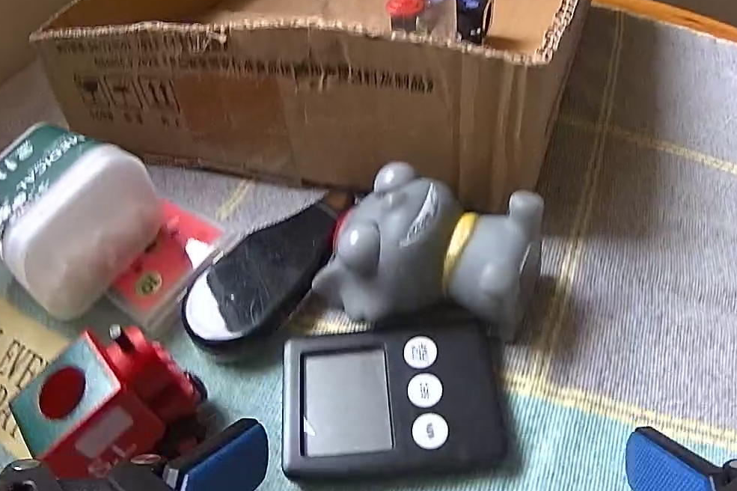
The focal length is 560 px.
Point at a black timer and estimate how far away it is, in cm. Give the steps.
Location: (386, 403)
Edges: (283, 406), (499, 394)
Apparent size = √((499 - 283)² + (406 - 394)²) = 216 px
Actual size ≈ 6.9 cm
Distance from the camera = focal length · actual size / apparent size = 560 · 6.9 / 216 = 17.9 cm
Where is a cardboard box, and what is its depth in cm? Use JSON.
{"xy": [319, 100], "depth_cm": 19.3}
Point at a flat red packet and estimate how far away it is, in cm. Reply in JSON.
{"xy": [169, 265], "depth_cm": 19.9}
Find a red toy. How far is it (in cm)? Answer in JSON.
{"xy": [102, 407], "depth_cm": 12.5}
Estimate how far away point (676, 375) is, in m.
0.189
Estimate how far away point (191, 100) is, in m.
0.208
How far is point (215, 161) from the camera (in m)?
0.236
